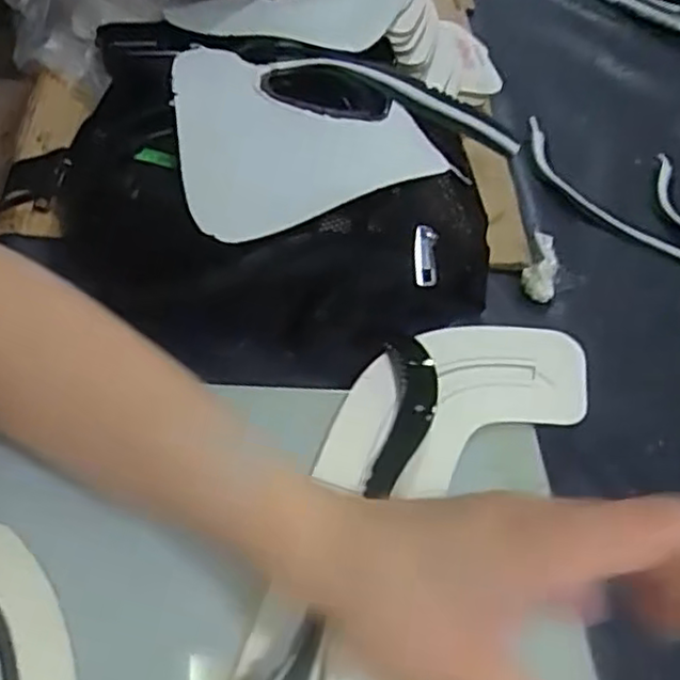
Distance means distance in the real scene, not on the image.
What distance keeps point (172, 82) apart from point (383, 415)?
0.233m

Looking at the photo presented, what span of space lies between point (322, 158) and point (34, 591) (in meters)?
0.256

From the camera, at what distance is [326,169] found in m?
0.388

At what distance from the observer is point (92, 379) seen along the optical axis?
285mm

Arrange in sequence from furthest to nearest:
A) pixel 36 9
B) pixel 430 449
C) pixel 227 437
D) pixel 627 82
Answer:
pixel 627 82
pixel 36 9
pixel 430 449
pixel 227 437

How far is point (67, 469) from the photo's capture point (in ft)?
1.101

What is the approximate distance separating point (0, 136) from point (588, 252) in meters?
1.417

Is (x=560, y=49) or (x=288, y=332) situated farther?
(x=560, y=49)

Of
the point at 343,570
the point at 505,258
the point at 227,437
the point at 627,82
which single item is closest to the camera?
the point at 343,570

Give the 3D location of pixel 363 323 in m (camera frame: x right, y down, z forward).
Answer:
(0.012, -0.009, 0.418)

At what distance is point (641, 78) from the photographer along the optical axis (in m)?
0.661

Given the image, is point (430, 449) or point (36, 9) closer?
point (430, 449)

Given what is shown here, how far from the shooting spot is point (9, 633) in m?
0.290

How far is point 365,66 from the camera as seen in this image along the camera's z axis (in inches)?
17.87

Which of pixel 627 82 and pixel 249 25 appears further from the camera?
pixel 627 82

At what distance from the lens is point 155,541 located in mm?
324

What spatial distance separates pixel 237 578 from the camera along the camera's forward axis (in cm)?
31.7

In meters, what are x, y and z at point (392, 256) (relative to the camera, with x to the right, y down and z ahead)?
(0.030, -0.051, 0.447)

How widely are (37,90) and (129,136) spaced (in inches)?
6.68

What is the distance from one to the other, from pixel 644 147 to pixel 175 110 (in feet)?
1.239

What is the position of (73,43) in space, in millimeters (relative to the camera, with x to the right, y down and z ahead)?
(-213, -237, 554)

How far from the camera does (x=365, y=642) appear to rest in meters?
0.236

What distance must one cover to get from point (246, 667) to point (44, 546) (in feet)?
0.342
